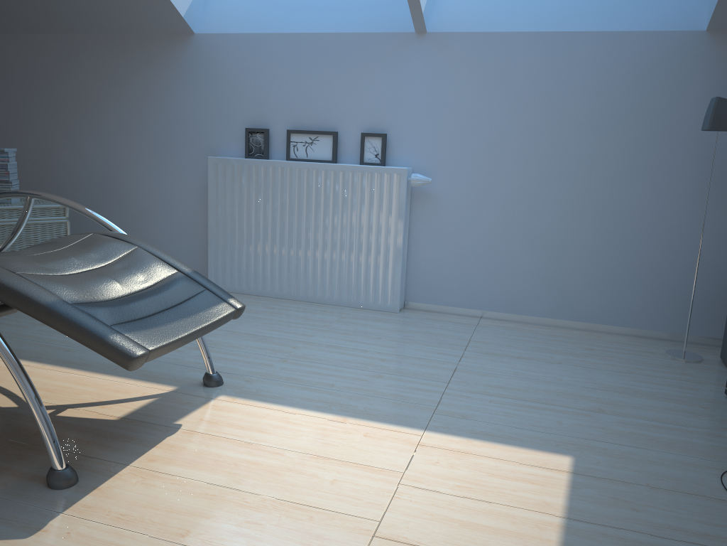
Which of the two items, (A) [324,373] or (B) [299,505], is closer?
(B) [299,505]

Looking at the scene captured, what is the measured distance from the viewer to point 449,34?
328 centimetres

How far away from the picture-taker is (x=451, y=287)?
3514 millimetres

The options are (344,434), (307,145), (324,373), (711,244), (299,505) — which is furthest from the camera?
(307,145)

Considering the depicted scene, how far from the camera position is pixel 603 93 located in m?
3.12

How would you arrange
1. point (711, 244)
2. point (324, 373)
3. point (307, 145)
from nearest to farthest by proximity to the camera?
point (324, 373) < point (711, 244) < point (307, 145)

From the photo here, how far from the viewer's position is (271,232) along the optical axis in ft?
12.0

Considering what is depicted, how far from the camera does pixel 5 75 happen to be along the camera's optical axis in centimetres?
415

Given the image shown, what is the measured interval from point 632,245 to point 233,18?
256 centimetres

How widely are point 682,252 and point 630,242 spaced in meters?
0.25

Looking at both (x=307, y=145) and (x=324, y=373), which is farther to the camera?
(x=307, y=145)

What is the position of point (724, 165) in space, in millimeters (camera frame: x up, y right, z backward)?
(515, 1729, -3015)

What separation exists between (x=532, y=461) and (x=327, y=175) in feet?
6.76

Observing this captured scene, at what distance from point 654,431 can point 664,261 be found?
51.5 inches

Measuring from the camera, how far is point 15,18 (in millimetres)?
3891

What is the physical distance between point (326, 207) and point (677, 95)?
6.07 ft

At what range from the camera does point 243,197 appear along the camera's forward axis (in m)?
3.66

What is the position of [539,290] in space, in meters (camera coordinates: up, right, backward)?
(-0.09, 0.95, -3.37)

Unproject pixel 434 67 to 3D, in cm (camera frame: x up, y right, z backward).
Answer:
(109, 38, -333)

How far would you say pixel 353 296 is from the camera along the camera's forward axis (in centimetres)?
357

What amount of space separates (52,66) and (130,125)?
2.23 feet

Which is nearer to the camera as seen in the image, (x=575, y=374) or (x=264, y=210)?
(x=575, y=374)

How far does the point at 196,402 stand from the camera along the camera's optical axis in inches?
86.3
